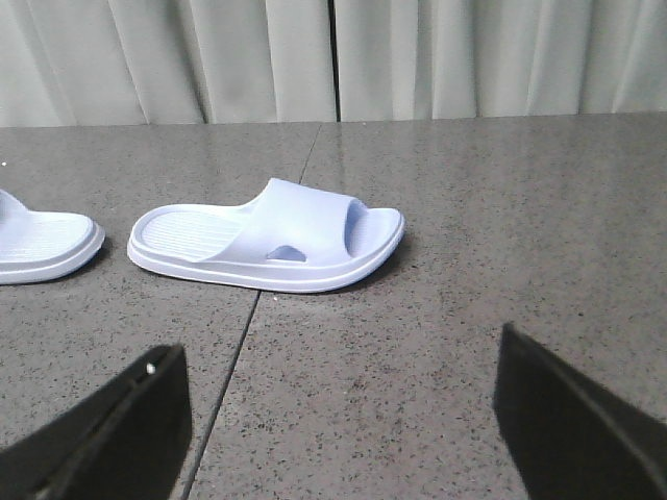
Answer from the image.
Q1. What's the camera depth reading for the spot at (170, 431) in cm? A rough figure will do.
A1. 10 centimeters

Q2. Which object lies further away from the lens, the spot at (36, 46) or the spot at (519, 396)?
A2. the spot at (36, 46)

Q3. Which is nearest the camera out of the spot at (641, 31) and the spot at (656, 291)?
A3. the spot at (656, 291)

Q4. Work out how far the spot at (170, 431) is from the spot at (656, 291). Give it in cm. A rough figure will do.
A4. 39 centimeters

